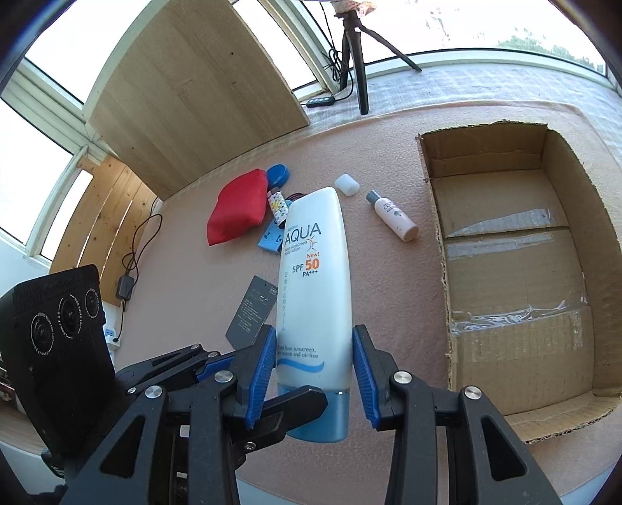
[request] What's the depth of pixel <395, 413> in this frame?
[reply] Its depth is about 6.4 centimeters.
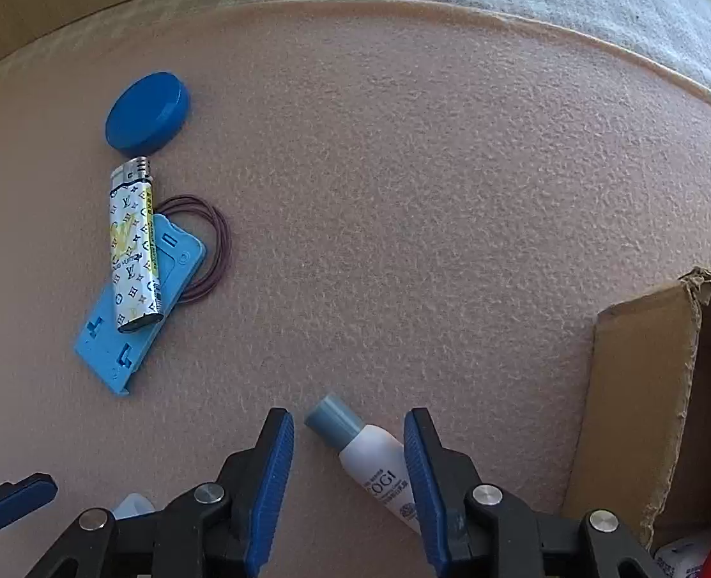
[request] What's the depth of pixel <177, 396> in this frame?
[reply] Its depth is about 14.9 centimeters.
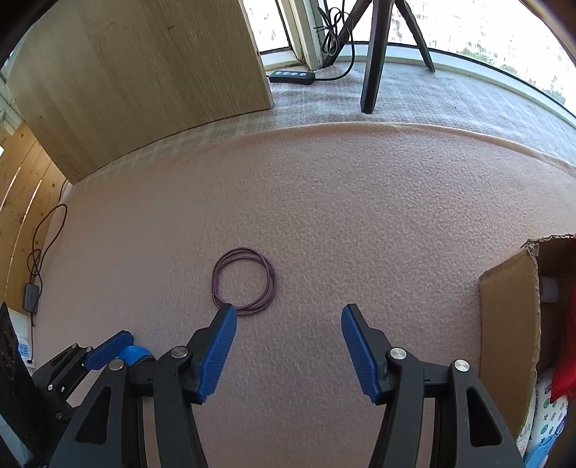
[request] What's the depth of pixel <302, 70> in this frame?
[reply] Its depth is about 27.8 centimeters.
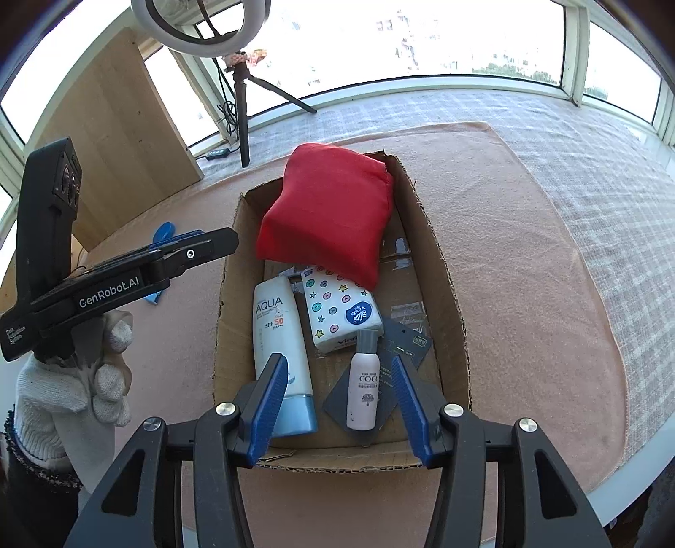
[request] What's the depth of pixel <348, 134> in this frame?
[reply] Its depth is about 37.5 centimeters.
